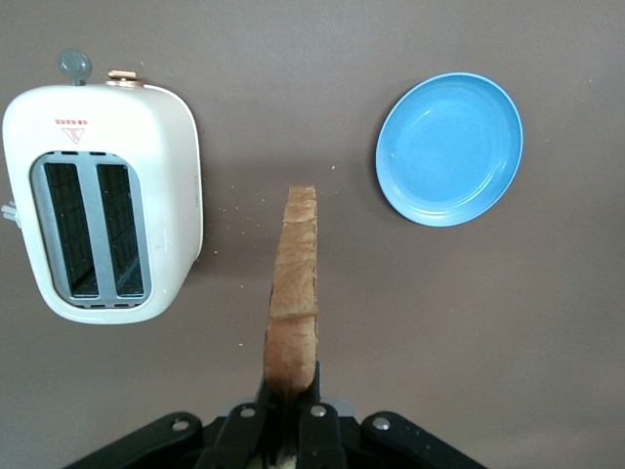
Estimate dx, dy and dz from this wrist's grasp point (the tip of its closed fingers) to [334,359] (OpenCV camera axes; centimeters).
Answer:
(4.1, 13.5, 45.4)

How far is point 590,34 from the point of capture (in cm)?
48.4

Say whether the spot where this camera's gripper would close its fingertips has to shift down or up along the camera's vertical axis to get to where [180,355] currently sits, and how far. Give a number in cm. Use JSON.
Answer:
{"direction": "down", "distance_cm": 11.7}

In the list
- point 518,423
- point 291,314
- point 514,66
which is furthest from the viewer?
point 518,423

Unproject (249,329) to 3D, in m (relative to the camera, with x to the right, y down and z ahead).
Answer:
(-0.101, 0.140, 0.579)

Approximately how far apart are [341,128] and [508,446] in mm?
701

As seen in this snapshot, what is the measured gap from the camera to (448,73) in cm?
47.9

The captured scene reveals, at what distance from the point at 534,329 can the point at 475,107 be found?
39.8 cm

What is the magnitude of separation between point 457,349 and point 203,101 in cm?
54.9

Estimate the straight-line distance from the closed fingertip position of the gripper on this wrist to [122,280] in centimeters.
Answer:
27.2

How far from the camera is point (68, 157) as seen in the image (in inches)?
12.36

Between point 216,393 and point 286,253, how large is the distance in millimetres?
527

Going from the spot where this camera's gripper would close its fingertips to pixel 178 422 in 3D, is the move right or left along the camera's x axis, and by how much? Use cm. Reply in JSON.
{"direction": "left", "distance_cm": 2.9}

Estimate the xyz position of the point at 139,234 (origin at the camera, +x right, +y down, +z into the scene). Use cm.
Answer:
(-16.1, -0.3, 34.2)

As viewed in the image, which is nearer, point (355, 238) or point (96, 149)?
point (96, 149)

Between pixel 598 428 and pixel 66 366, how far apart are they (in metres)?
0.978

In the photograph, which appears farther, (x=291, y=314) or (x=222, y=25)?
(x=222, y=25)

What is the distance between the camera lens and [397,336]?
2.023 feet

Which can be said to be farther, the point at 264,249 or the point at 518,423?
the point at 518,423

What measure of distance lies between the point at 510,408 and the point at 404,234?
1.412 ft

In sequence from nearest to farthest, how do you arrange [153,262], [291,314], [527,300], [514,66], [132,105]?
[291,314], [132,105], [153,262], [514,66], [527,300]

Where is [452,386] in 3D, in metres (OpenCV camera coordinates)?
(0.243, 0.263, 0.670)

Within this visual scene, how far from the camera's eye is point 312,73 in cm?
46.1

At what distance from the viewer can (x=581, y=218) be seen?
57.9cm

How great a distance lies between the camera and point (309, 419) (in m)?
0.113

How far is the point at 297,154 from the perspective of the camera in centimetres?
49.4

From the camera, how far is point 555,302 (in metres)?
0.629
